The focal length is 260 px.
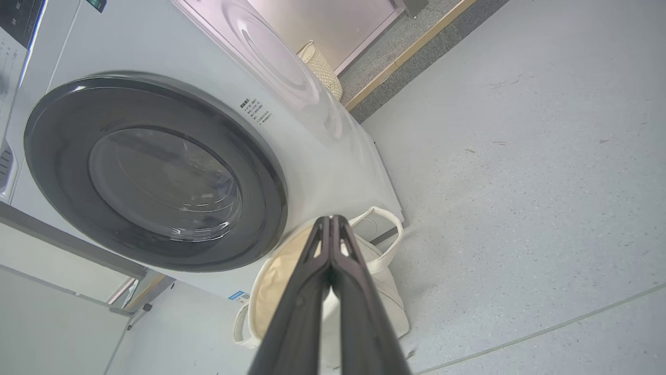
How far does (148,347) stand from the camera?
1515mm

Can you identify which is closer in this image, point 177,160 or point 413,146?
point 177,160

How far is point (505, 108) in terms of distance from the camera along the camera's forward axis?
2.219 ft

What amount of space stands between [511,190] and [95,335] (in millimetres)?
2601

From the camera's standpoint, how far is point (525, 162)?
1.826ft

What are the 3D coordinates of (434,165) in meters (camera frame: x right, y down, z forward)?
(0.298, -0.061, 0.739)

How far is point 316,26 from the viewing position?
120.8 centimetres

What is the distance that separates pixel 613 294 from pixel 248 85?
2.074 feet

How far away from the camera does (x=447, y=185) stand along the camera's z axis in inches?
26.32

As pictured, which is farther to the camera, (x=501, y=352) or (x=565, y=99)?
(x=565, y=99)

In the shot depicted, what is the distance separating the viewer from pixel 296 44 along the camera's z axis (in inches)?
49.06

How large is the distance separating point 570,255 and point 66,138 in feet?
2.832

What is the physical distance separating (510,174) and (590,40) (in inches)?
16.67

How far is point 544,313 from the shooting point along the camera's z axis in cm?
39.0

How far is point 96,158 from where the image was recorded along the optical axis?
477 mm

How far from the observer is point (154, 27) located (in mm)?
349

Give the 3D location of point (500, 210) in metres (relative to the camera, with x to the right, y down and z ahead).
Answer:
(0.356, 0.049, 0.535)

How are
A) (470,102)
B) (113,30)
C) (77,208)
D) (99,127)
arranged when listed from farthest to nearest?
1. (470,102)
2. (77,208)
3. (99,127)
4. (113,30)

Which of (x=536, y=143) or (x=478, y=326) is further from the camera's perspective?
(x=536, y=143)

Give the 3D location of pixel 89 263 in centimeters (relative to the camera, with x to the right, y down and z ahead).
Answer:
(-197.5, 62.1, 202.0)

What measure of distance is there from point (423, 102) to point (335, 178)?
596 mm

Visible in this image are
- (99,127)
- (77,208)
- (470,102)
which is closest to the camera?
(99,127)

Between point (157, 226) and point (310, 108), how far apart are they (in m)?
0.462
